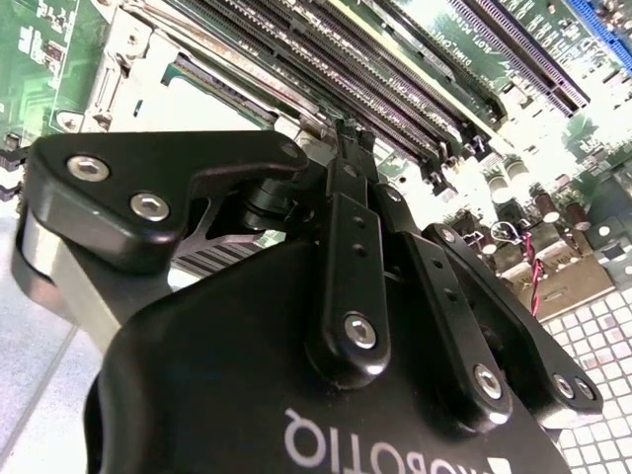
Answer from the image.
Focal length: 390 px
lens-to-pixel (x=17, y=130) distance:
162 millimeters.
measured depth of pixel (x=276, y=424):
58 millimeters.
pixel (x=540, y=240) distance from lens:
176 millimeters.
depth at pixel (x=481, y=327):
110 millimeters.
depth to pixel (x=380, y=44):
127 millimeters.
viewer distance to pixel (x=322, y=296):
74 millimeters.
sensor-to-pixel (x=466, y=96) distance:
135 millimeters.
